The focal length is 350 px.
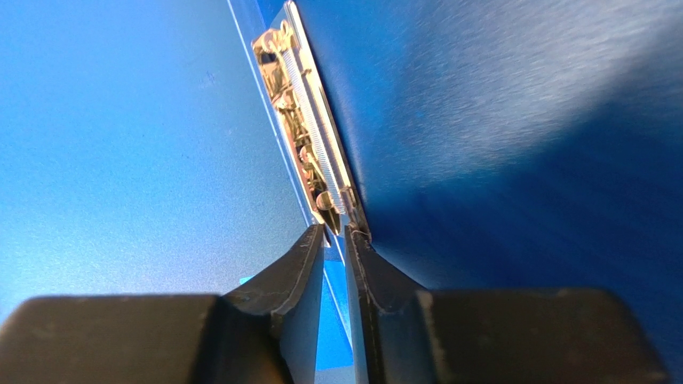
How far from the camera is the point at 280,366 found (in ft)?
0.200

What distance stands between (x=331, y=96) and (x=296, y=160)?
0.113ft

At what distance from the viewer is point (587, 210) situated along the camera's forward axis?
2.69 inches

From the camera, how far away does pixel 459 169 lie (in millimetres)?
92

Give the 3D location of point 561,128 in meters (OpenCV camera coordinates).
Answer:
(0.044, -0.012, 0.067)

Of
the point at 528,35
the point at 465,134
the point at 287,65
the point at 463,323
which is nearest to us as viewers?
the point at 463,323

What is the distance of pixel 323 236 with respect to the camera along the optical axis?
5.87 inches

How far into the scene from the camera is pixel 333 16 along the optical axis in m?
0.113

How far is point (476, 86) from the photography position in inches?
3.11

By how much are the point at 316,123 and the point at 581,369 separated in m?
0.117

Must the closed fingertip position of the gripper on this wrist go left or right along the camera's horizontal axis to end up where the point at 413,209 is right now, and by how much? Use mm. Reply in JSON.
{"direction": "right", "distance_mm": 26}

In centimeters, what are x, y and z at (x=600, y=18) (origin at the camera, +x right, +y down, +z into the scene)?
(4.3, -2.8, 5.6)

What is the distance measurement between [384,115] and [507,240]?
51mm

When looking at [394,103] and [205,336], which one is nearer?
[205,336]

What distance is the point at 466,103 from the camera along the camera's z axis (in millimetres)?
83

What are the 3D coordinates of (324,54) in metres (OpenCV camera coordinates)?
(-0.005, -0.050, 0.125)

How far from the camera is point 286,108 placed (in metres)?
0.145

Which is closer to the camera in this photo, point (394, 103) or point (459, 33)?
point (459, 33)

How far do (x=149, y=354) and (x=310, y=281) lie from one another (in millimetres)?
66

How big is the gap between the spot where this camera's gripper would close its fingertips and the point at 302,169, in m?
0.030

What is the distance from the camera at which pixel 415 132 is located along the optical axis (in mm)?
101

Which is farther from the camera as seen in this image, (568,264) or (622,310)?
(568,264)

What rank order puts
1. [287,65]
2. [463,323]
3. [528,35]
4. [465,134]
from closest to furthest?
[463,323], [528,35], [465,134], [287,65]

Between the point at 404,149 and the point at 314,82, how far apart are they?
4.8 cm

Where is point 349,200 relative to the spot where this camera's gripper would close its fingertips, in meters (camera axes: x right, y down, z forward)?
(0.006, -0.013, -0.010)

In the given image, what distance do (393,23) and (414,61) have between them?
0.012 m
